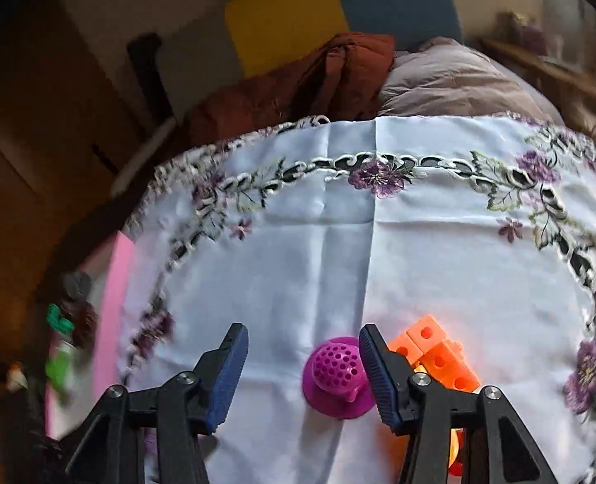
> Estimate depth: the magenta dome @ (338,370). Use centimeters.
11.7 cm.
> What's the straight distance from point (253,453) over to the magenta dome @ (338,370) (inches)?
Estimated: 3.7 in.
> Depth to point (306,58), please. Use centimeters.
Close to 55.8 cm.
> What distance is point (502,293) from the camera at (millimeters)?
About 142 mm.
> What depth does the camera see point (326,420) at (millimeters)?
Around 133 mm.
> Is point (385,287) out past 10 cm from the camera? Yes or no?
yes
